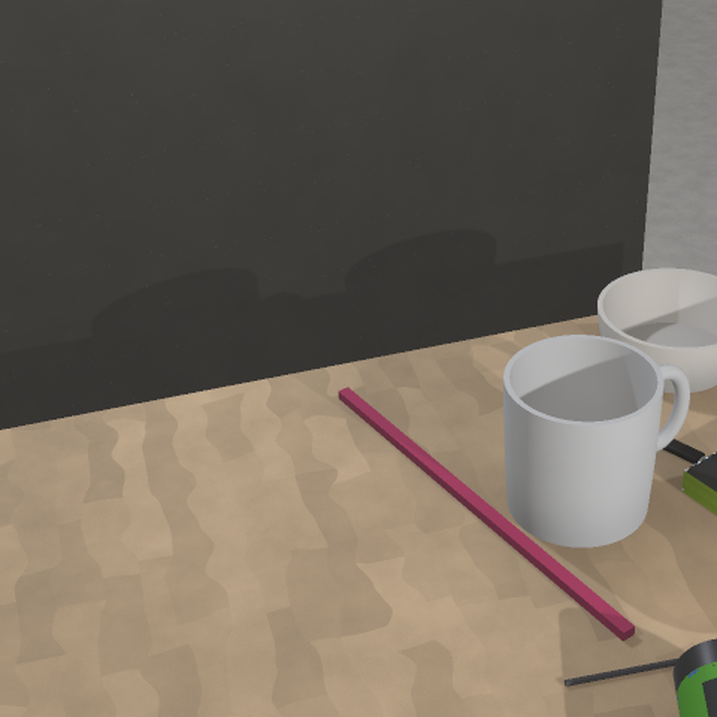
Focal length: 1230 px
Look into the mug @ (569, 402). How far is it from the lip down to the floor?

approx. 8.7 cm

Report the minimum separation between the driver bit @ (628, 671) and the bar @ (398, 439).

approx. 2.1 cm

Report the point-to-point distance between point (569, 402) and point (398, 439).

approx. 12.2 cm

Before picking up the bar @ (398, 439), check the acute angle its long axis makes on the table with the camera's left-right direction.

approx. 57 degrees

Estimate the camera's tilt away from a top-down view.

approx. 56 degrees

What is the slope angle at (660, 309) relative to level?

approx. 69 degrees

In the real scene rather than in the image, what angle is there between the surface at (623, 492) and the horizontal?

approx. 88 degrees

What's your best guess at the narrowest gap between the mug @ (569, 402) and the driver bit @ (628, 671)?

approx. 9.8 cm

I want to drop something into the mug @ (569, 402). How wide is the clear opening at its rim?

approx. 8.9 cm

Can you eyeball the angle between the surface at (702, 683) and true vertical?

approx. 52 degrees

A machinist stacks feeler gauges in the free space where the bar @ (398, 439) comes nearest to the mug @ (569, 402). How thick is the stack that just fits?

approx. 0.7 cm

